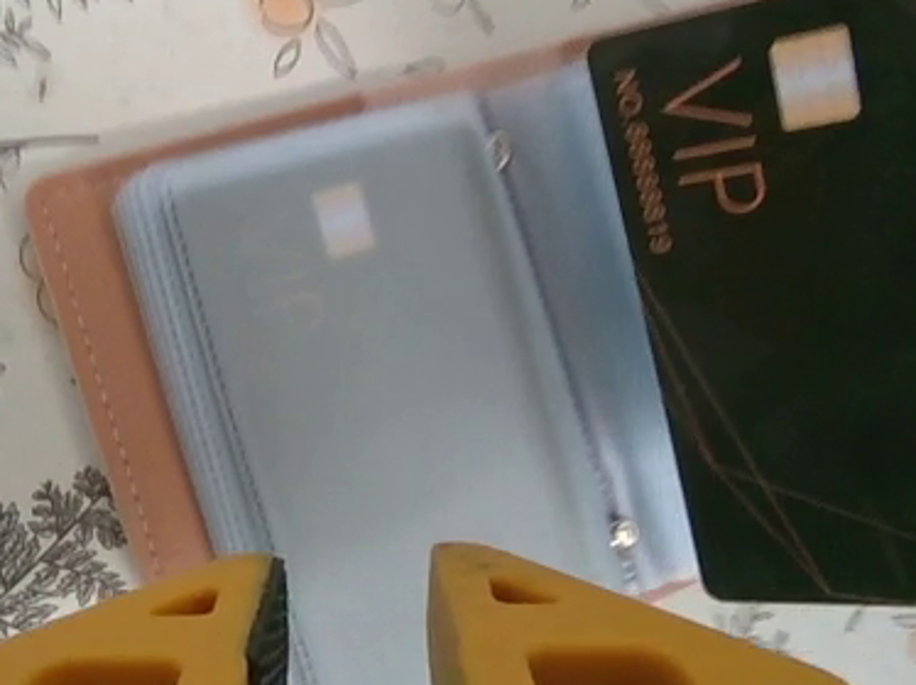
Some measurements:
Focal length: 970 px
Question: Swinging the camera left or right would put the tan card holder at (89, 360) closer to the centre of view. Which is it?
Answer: left

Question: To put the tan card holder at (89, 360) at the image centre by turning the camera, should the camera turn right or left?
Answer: left

